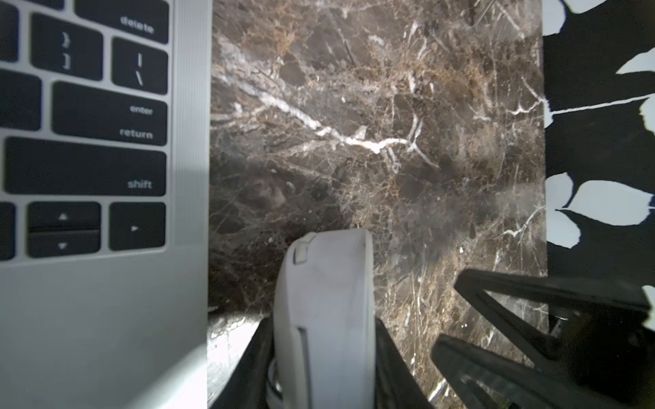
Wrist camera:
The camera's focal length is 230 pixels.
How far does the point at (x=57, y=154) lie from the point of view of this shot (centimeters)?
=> About 7.5 centimeters
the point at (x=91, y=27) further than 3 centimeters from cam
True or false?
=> True
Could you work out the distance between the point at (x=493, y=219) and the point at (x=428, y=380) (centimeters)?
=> About 19.4 centimeters
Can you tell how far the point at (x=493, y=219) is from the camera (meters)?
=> About 0.290 meters
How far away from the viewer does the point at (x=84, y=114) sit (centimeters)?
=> About 7.8 centimeters
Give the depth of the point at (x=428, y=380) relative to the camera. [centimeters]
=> About 21.4 centimeters
